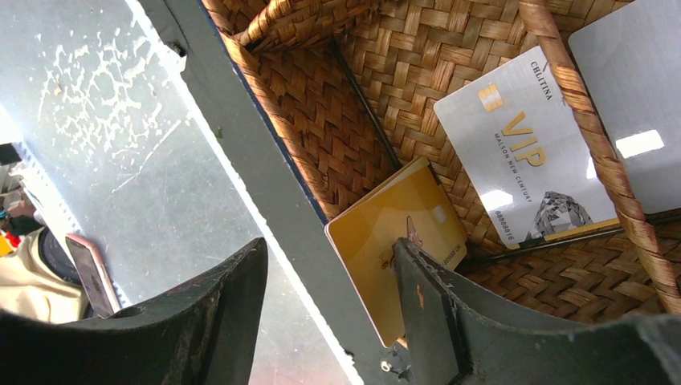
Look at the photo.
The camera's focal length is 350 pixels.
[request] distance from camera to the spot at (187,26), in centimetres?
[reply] 24.3cm
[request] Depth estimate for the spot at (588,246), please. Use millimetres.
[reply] 160mm
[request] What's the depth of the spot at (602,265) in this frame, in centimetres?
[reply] 14.4cm
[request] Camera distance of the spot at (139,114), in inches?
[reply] 12.4in
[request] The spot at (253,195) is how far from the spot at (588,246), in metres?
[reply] 0.219m
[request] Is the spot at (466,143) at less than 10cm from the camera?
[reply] No
